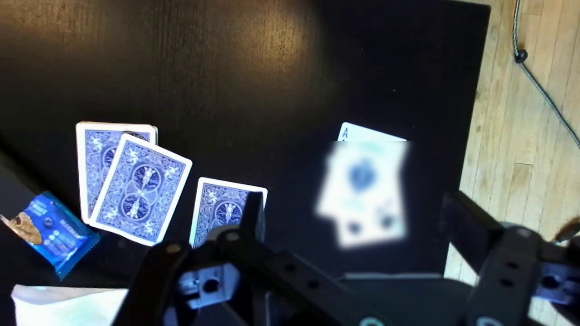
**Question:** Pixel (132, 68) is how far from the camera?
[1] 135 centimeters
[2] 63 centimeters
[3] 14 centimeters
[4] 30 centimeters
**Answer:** 4

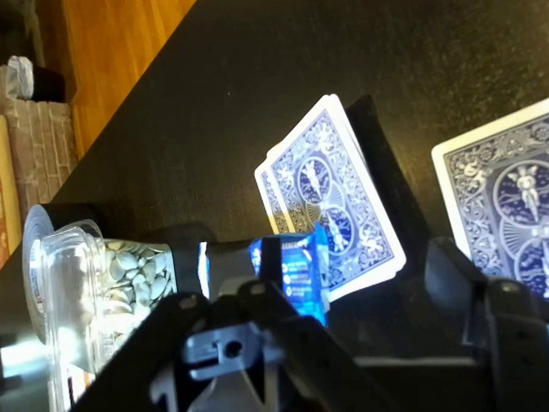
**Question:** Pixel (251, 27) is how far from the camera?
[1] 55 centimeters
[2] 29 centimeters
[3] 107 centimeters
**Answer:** 2

